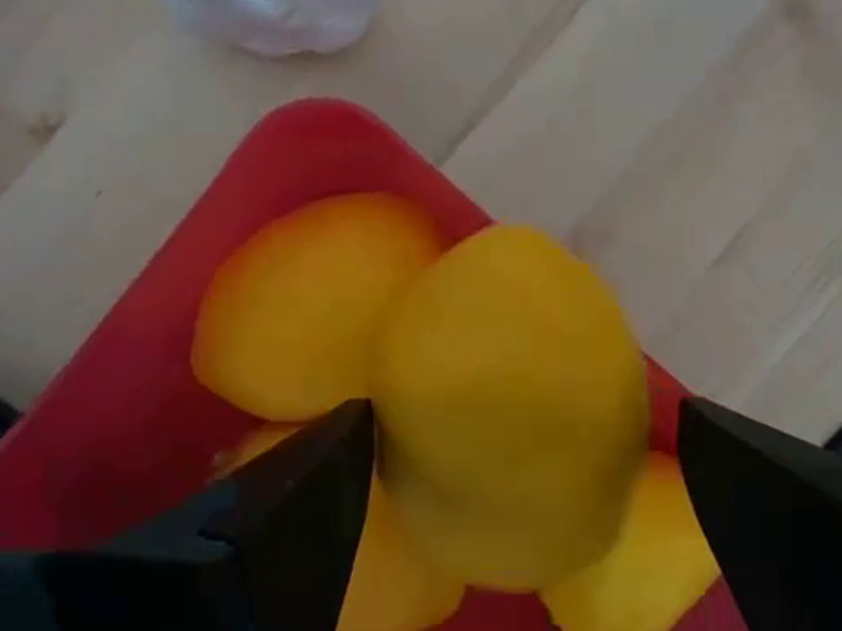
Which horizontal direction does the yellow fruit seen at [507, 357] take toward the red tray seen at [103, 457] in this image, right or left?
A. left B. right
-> A.
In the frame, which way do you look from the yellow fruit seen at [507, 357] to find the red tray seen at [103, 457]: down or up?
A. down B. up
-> A.
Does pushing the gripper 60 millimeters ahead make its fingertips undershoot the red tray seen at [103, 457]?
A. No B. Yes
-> A.
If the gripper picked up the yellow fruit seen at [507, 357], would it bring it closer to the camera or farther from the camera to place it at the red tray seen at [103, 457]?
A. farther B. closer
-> A.
